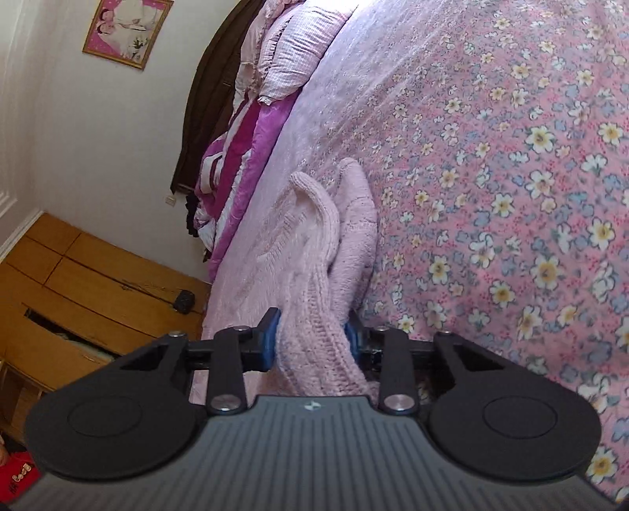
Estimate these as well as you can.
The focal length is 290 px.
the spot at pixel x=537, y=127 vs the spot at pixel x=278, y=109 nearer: the spot at pixel x=537, y=127
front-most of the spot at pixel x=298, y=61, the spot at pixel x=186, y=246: the spot at pixel x=298, y=61
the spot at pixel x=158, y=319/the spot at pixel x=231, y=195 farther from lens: the spot at pixel x=158, y=319
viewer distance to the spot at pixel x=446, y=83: 14.2 cm
